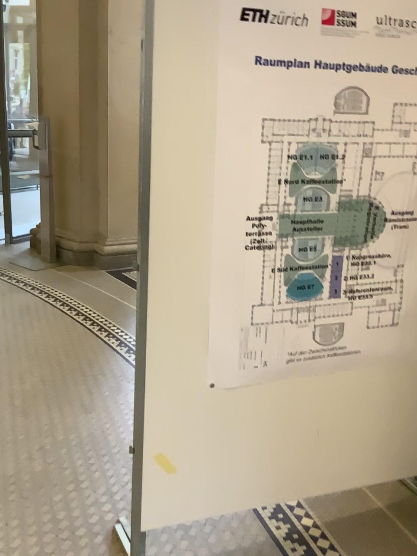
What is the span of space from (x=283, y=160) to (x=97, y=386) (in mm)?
1982

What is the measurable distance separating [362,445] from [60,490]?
120 cm

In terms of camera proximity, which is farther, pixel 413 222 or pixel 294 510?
pixel 294 510

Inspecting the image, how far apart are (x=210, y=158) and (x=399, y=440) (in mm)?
1348

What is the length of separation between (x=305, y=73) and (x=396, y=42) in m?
0.32

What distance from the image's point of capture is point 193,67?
1638 millimetres

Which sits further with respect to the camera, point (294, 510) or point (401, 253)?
point (294, 510)

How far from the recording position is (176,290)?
1.80 meters

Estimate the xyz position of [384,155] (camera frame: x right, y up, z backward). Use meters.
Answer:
(0.56, 0.39, -1.91)

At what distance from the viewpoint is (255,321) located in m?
1.92

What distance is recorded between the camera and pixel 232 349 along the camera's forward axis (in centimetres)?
192

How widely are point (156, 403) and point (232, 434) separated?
31 centimetres

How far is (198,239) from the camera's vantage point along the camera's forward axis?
1.79 m

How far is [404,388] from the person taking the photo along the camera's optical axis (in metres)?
2.24

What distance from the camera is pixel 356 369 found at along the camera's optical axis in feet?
6.97

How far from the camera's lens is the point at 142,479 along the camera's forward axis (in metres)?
1.94

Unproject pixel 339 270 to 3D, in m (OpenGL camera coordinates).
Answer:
(0.44, 0.02, -1.98)

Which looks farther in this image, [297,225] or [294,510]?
[294,510]

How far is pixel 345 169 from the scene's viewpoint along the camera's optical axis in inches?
74.0

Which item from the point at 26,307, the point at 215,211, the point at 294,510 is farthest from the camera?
the point at 26,307

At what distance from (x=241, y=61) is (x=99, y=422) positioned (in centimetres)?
192

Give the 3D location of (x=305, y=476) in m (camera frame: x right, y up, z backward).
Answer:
(0.36, -0.73, -2.19)

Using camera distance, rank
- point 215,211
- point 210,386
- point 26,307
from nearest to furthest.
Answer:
point 215,211
point 210,386
point 26,307
